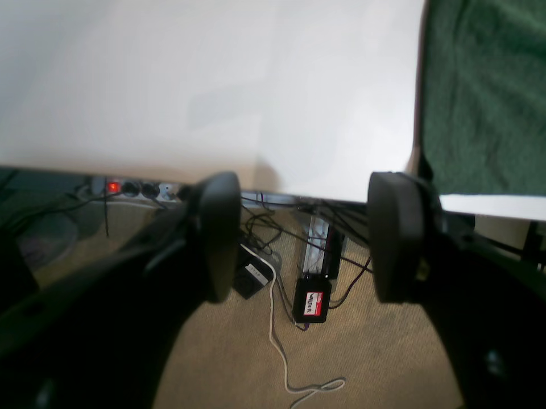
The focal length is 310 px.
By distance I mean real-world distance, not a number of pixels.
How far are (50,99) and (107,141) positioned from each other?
0.89 inches

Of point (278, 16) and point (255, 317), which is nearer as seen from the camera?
point (278, 16)

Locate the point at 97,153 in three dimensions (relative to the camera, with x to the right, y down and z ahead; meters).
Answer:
(-0.067, -0.020, 0.128)

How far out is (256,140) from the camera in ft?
0.45

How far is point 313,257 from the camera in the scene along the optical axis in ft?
2.96

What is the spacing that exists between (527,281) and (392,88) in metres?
0.11

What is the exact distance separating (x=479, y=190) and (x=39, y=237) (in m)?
0.90

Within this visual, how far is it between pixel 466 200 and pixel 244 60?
0.14 m

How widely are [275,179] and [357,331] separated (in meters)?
1.08

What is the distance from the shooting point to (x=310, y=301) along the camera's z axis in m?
0.89

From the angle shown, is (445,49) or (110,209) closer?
(445,49)

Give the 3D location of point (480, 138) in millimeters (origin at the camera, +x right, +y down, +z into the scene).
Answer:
(113, -36, 157)

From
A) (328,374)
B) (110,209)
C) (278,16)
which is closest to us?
(278,16)

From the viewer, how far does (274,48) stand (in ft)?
0.43

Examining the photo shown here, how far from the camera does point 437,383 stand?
1191 mm

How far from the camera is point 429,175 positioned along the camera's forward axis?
0.16m

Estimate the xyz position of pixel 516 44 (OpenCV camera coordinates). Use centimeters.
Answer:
(12.6, -8.4, 14.6)

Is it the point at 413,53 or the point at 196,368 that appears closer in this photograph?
the point at 413,53

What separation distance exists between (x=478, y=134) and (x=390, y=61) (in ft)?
0.21

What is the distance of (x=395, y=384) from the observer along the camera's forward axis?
3.792 ft

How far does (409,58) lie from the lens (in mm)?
142

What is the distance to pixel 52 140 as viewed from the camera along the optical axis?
0.408 ft

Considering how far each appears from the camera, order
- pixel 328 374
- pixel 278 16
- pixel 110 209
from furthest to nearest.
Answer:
pixel 328 374
pixel 110 209
pixel 278 16
